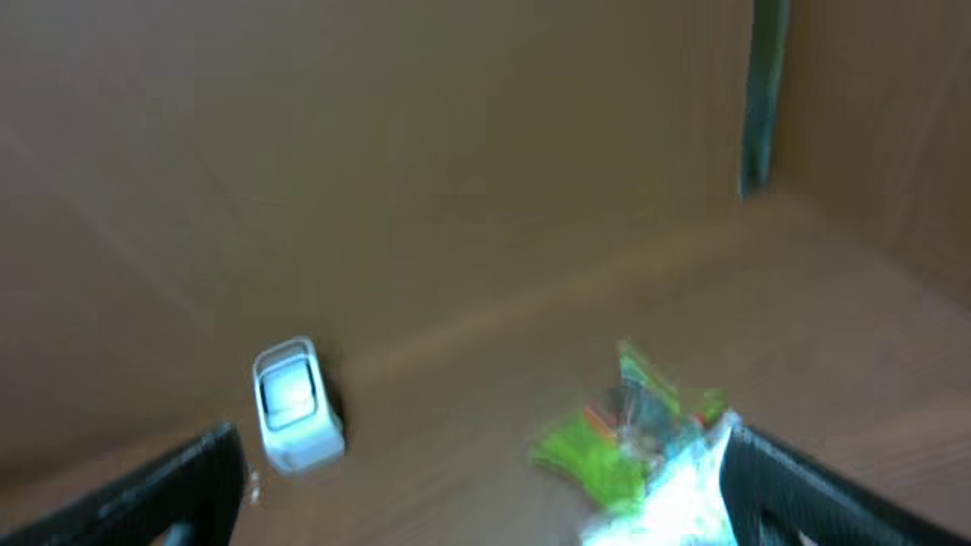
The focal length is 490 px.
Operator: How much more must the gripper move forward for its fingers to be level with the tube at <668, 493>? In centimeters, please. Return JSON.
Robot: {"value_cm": 25.3}
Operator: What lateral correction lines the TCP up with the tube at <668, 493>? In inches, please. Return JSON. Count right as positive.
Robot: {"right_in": 6.7}
